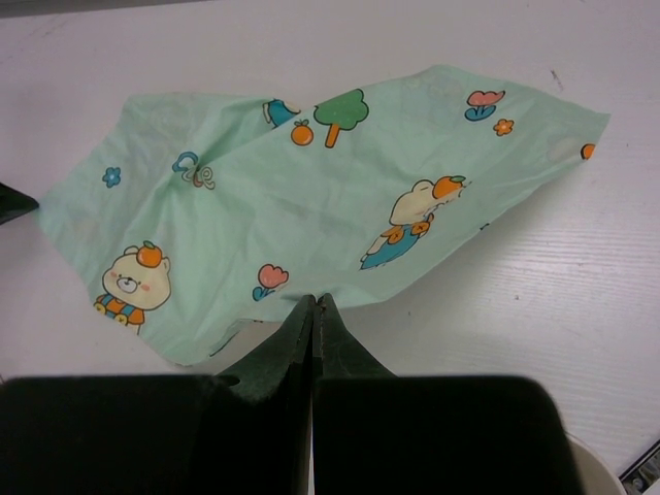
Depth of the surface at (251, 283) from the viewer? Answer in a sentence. The surface at (251, 283) is at a depth of 15.0 inches.
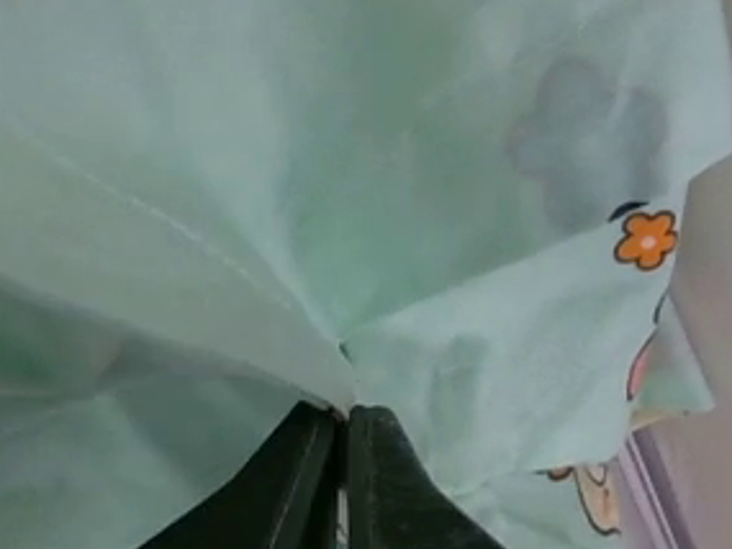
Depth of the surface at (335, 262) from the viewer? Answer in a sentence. The surface at (335, 262) is at a depth of 7.8 inches.
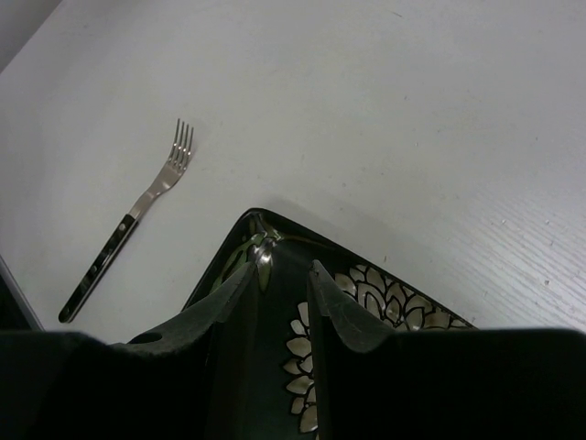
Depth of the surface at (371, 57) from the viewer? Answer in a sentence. The surface at (371, 57) is at a depth of 11.9 inches.
